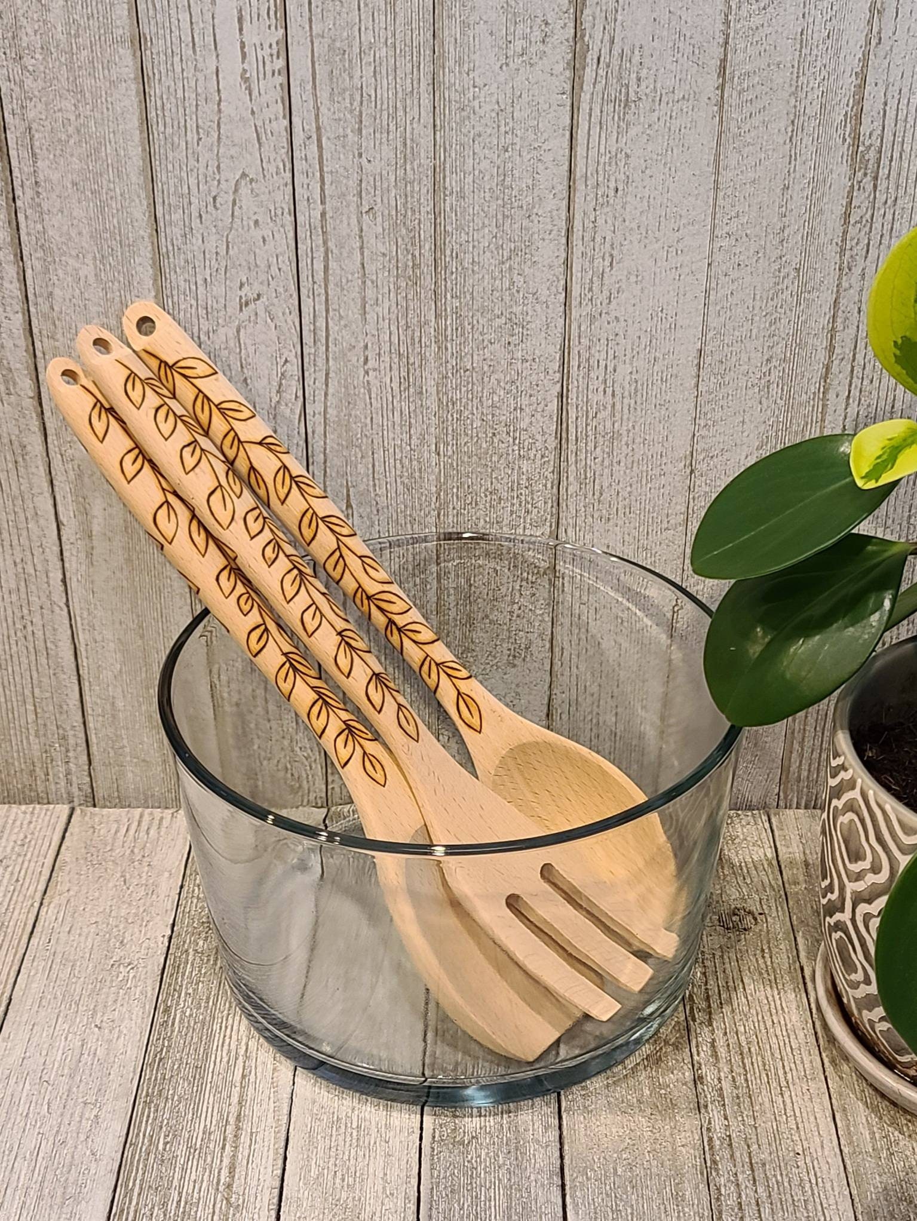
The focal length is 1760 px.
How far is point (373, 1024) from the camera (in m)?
0.63
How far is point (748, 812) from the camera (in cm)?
78.1
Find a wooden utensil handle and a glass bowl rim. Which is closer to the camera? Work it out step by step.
Wooden utensil handle: pixel (303, 507), depth ≈ 67.5 cm
Glass bowl rim: pixel (439, 847), depth ≈ 57.3 cm
Depths: 57.3 < 67.5
Closer to the camera: glass bowl rim
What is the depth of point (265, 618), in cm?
65.8
